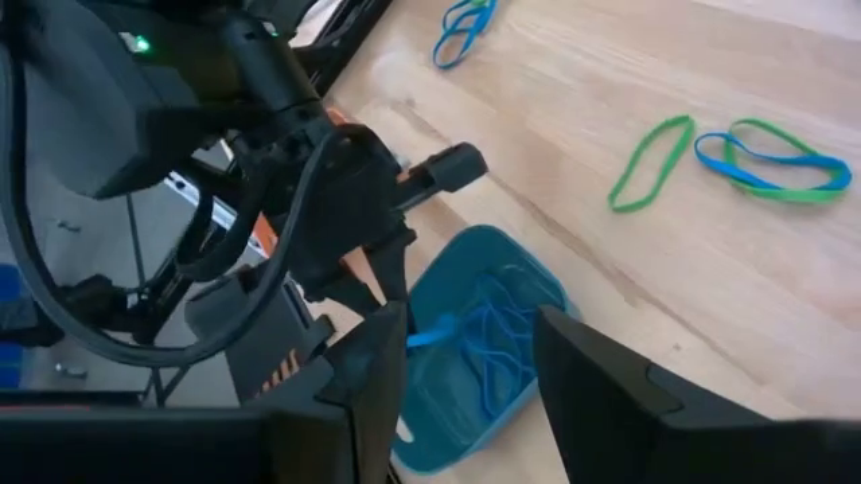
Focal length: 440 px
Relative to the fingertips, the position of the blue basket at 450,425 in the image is lower.
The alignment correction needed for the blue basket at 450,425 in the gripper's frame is 0.3 cm to the right and 18.5 cm down.
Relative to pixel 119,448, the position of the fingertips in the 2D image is higher.
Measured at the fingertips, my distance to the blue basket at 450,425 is 24.6 cm.
